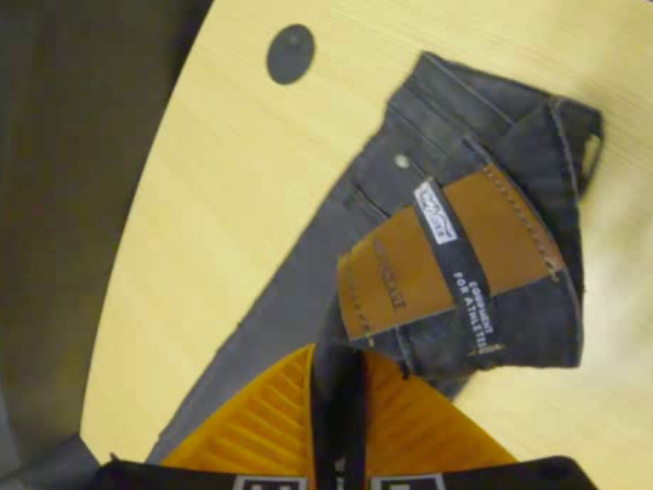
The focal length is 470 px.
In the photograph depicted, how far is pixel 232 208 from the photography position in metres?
0.425

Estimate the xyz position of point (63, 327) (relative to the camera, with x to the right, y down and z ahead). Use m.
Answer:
(-0.368, 0.150, 0.572)

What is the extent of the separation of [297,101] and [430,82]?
130mm

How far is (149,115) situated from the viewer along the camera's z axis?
463mm

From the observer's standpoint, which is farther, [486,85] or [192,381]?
[192,381]

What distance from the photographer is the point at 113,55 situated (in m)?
0.364

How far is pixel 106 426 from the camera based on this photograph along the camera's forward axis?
0.706 metres

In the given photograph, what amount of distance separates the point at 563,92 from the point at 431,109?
3.39 inches

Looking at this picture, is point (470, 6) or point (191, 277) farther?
point (191, 277)

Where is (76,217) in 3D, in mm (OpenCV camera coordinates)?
(-285, -24, 471)

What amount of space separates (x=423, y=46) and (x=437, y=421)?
10.99 inches

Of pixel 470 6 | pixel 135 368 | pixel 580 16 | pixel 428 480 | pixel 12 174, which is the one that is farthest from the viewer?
pixel 135 368

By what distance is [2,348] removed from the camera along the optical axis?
497 mm

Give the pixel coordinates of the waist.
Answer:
(474, 262)

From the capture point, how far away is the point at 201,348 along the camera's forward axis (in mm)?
478

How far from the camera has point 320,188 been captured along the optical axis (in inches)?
13.95

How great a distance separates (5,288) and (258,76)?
1.320ft

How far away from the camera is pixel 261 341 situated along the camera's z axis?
0.408 meters
